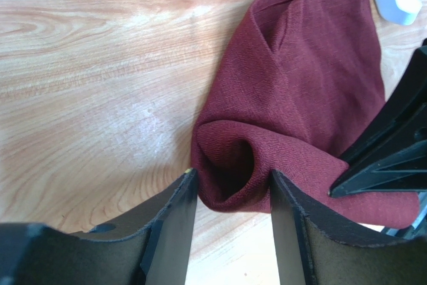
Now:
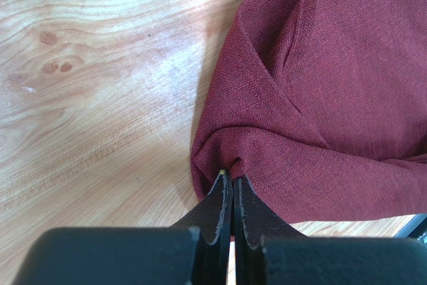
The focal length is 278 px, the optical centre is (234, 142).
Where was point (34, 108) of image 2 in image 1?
[83, 11]
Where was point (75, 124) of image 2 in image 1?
[112, 36]
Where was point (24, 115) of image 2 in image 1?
[74, 14]
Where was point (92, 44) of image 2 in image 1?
out of view
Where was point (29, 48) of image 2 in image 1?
out of view
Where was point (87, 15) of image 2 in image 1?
out of view
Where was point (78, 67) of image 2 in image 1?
out of view
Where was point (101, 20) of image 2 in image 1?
out of view
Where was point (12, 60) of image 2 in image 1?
out of view
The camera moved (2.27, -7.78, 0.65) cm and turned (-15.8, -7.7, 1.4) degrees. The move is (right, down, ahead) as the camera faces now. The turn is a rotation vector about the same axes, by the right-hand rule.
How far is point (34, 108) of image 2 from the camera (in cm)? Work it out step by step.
Same point in image 1: (83, 11)
Lens distortion: small
Corrected for the turn = (83, 11) rotated by (15.8, 7.7, -1.4) degrees = (101, -81)
Shift in y = -81 - 108 = -189 px
Pixels from centre = -81 - 142 = -223 px
Depth = (focal length × move down - pixels from centre × move ahead) / shift = (278 × (-7.78) - (-223) × 0.65) / (-189) = (-2162.84 - (-144.95)) / (-189) = -2017.89 / (-189) = 10.7 cm
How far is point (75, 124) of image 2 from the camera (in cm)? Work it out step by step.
Same point in image 1: (112, 36)
Lens distortion: small
Corrected for the turn = (112, 36) rotated by (15.8, 7.7, -1.4) degrees = (136, -53)
Shift in y = -53 - 124 = -177 px
Pixels from centre = -53 - 142 = -195 px
Depth = (focal length × move down - pixels from centre × move ahead) / shift = (278 × (-7.78) - (-195) × 0.65) / (-177) = (-2162.84 - (-126.75)) / (-177) = -2036.09 / (-177) = 11.5 cm
